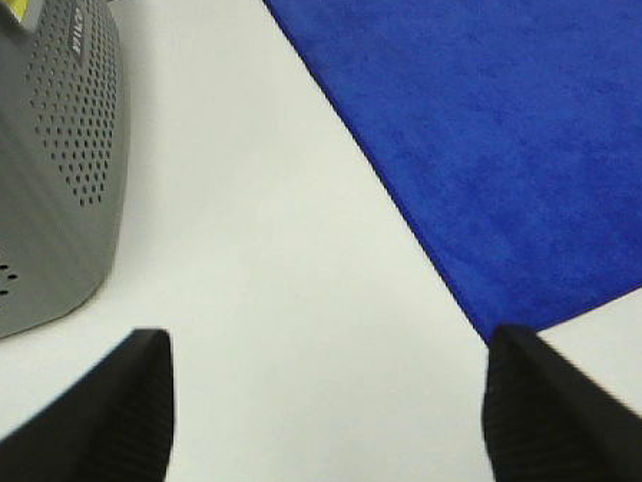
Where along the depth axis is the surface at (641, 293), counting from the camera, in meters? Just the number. 0.404
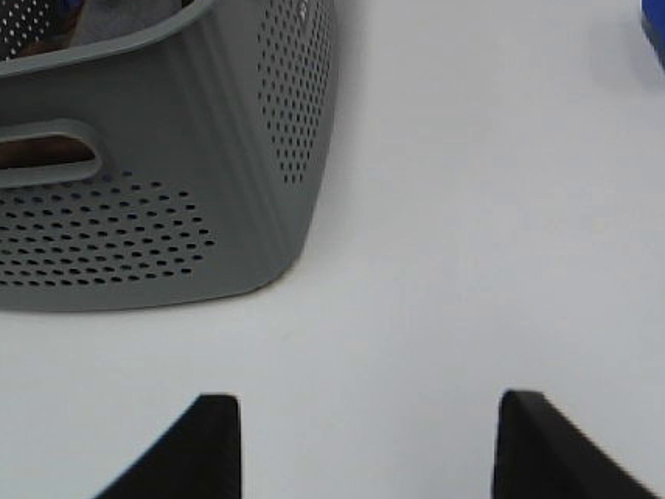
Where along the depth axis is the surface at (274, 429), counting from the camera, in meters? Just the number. 0.409
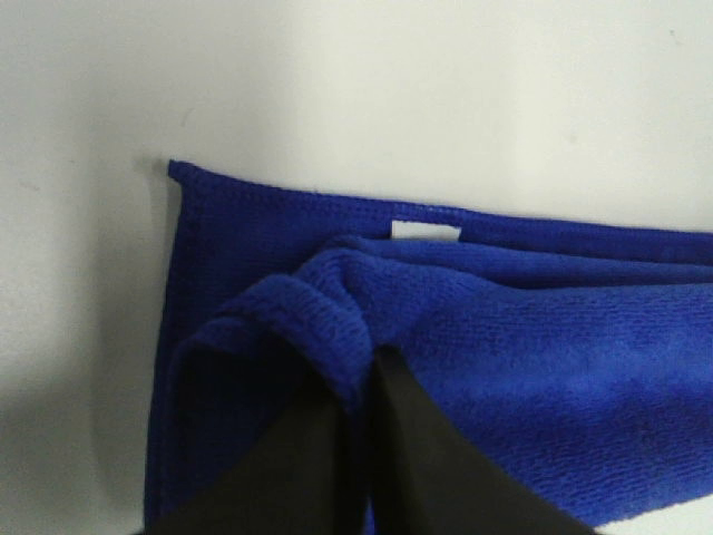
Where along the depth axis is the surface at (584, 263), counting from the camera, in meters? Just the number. 0.180
